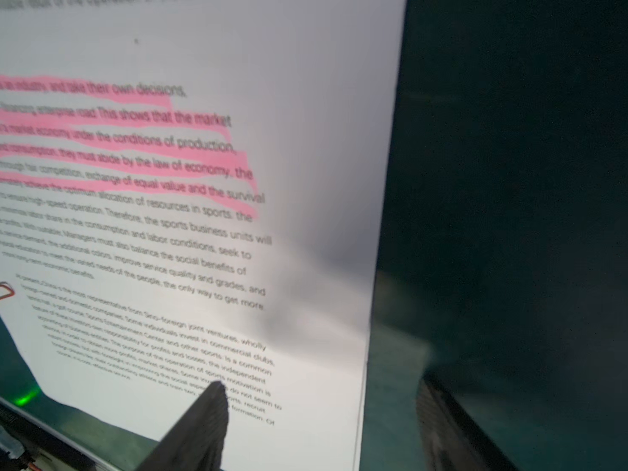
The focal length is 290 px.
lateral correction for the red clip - Left.
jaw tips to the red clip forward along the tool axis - 65 mm.
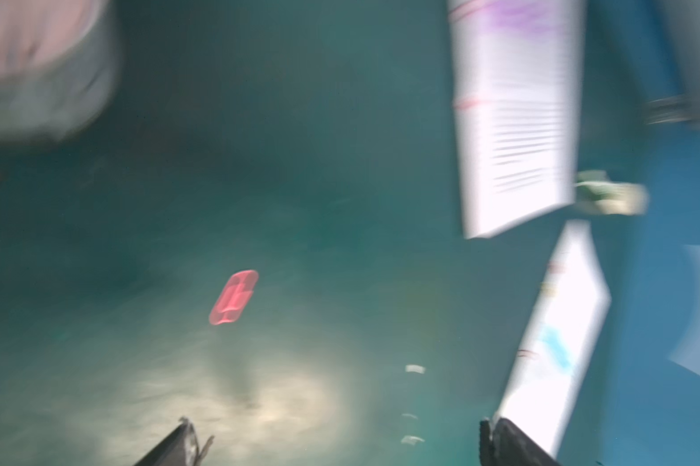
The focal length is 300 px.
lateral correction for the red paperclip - Left.
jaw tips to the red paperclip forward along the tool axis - 76 mm.
